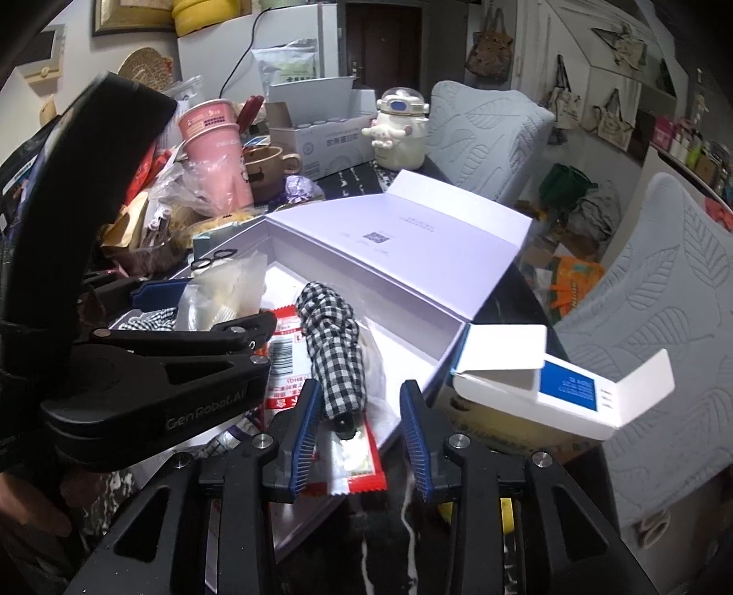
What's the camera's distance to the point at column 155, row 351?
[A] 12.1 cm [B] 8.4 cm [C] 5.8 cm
B
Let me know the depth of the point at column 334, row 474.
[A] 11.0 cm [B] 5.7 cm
A
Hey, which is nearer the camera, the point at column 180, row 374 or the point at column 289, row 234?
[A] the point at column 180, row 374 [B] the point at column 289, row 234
A
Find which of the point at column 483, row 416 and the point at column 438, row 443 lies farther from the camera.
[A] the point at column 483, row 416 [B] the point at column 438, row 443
A
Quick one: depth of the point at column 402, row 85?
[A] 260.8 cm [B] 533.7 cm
A
